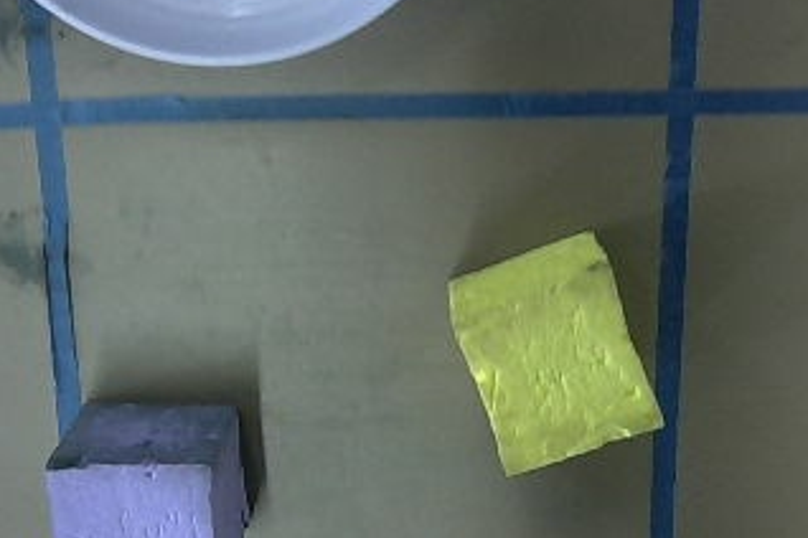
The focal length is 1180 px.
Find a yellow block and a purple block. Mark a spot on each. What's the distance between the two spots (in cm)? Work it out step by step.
Yellow block: pixel (539, 321), depth ≈ 40.5 cm
Purple block: pixel (143, 478), depth ≈ 41.8 cm
Offset across the image ≈ 15.0 cm
Depth offset = 41.8 - 40.5 = 1.3 cm
Total distance = √(offset across the image² + depth offset²) = √(15.0² + 1.3²) = 15.1 cm
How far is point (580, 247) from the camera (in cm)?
43.8
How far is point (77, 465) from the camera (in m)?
0.418
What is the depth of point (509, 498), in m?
0.483
